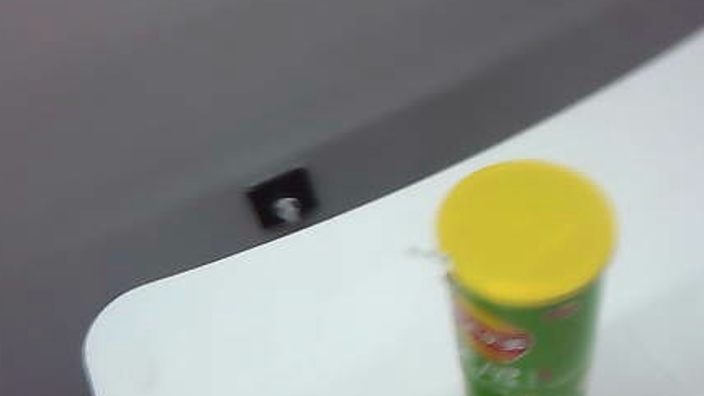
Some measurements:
### Grasp planning: width of the yellow lid?
6.9 cm.

